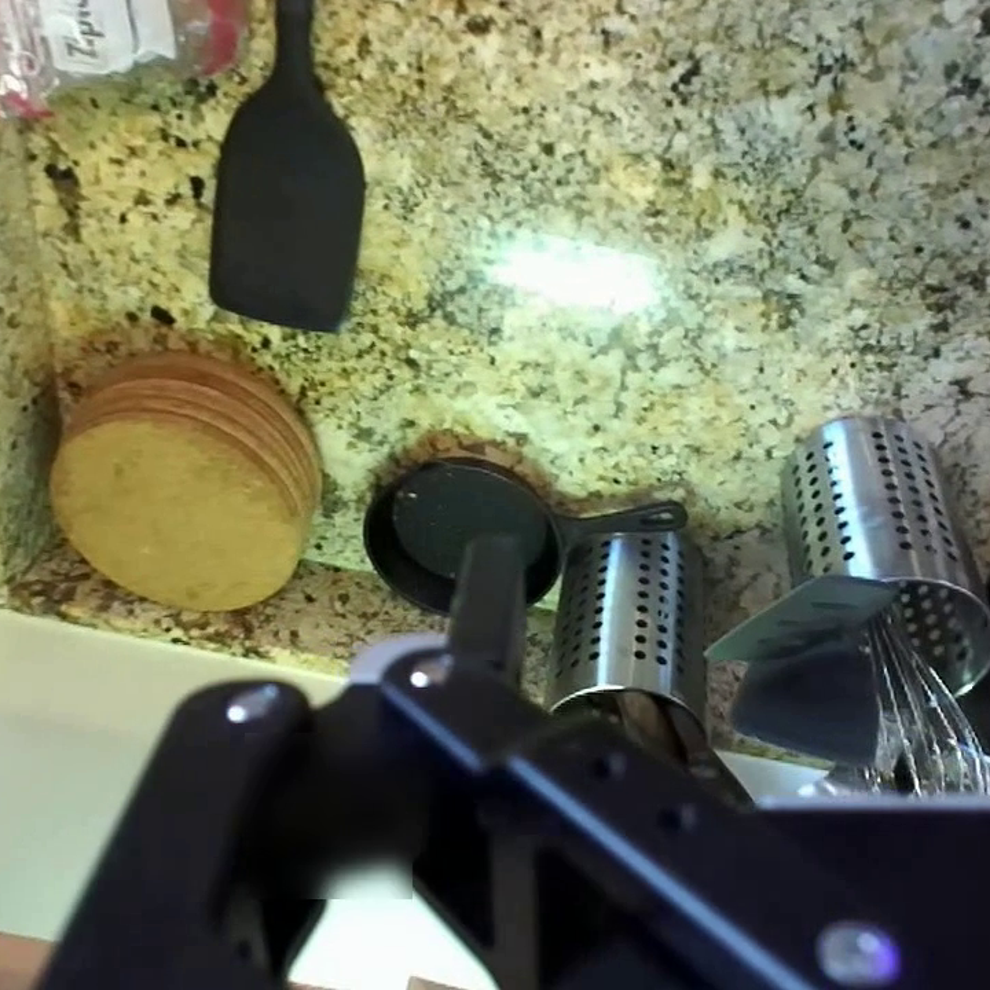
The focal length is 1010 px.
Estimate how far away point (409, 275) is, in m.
0.684
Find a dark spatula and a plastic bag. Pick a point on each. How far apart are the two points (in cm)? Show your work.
Dark spatula: at (289, 201), depth: about 64.8 cm
Plastic bag: at (32, 46), depth: about 53.1 cm
Offset across the image: about 10.9 cm
Depth offset = 64.8 - 53.1 = 11.7 cm
Total distance = sqrt(offset across the image^2 + depth offset^2) = sqrt(10.9^2 + 11.7^2) = 16.0 cm
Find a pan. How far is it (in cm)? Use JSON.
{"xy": [459, 499], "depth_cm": 77.8}
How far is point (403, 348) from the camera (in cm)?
71.8
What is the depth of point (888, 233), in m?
0.646
